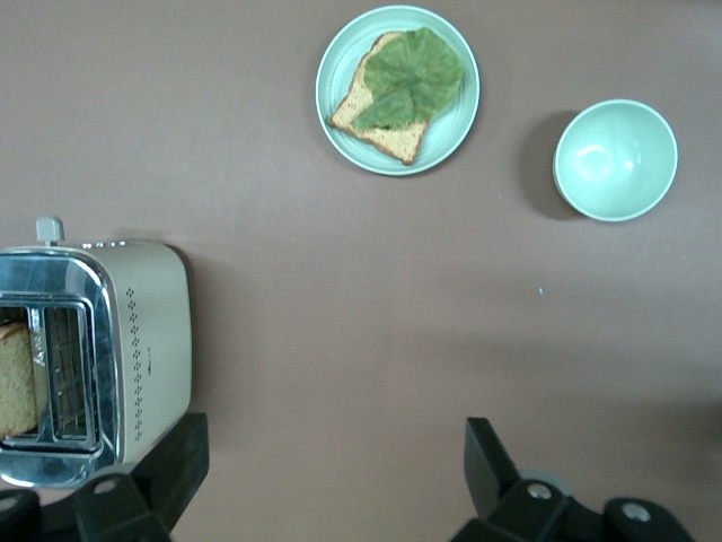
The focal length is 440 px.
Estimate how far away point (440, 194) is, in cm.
56.4
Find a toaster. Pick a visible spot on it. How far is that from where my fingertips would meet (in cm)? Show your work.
Where the fingertips would meet: at (337, 441), depth ≈ 16.4 cm
Toaster: at (104, 307), depth ≈ 42.4 cm
Ahead = object depth - fingertip depth = 42.4 - 16.4 = 26.0 cm
Right of the fingertips ≈ -24.4 cm
Down from the fingertips ≈ -3.1 cm
Straight-line distance = √(ahead² + right² + down²) = √(26.0² + (-24.4)² + (-3.1)²) = 35.8 cm
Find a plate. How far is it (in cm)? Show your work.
Location: (449, 127)
Opposite edges: (316, 90), (480, 90)
Apparent span = 480 - 316 = 164 px
Physical span ≈ 20.0 cm
Depth = focal length · physical span / apparent span = 440 · 20.0 / 164 = 53.7 cm
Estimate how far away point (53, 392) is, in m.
0.45
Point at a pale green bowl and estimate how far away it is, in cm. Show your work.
Location: (615, 157)
Opposite edges: (574, 119), (656, 201)
Apparent span = √((656 - 574)² + (201 - 119)²) = 116 px
Physical span ≈ 13.4 cm
Depth = focal length · physical span / apparent span = 440 · 13.4 / 116 = 50.8 cm
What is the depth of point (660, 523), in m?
0.09
